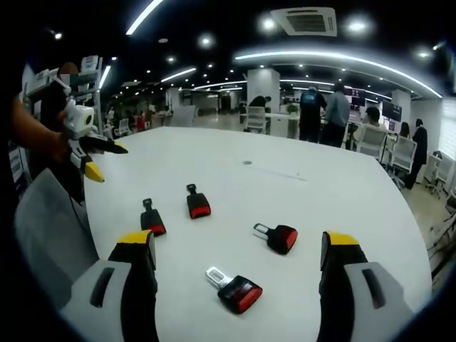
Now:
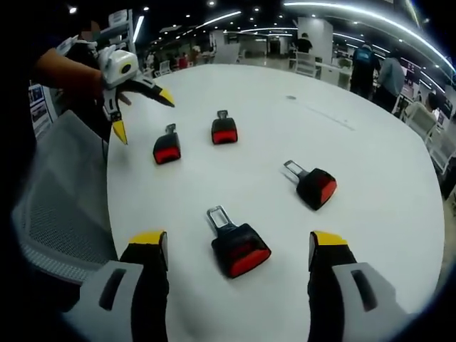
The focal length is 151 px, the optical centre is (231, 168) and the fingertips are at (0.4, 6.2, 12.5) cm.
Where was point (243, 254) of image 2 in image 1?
[243, 294]
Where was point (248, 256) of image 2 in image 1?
[247, 295]
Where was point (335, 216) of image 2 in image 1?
[302, 254]
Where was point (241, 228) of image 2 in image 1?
[235, 279]
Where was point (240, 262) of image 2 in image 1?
[243, 300]
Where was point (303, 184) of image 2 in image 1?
[271, 238]
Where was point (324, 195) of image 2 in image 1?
[289, 243]
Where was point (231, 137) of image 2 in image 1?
[205, 211]
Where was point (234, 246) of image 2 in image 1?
[234, 291]
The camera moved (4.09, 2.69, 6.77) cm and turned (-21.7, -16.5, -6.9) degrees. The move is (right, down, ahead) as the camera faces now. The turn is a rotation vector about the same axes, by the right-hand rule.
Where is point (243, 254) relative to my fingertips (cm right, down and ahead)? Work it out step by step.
In image 1: (243, 294)
Lens distortion: too large to triangulate
Estimated depth: about 13.8 cm
Right of the camera: about 1.2 cm
Down from the camera: about 8.9 cm
From the fingertips = (right, down, depth) - fingertips = (1.2, 8.9, 13.8) - (0.4, 6.2, 12.5) = (0.8, 2.7, 1.3) cm
Would closing now pinch that exact spot? no
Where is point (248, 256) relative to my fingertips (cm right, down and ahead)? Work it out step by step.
In image 1: (247, 295)
Lens distortion: too large to triangulate
Estimated depth: about 13.7 cm
Right of the camera: about 1.7 cm
Down from the camera: about 9.1 cm
From the fingertips = (right, down, depth) - fingertips = (1.7, 9.1, 13.7) - (0.4, 6.2, 12.5) = (1.3, 2.9, 1.2) cm
Would closing now pinch that exact spot? no
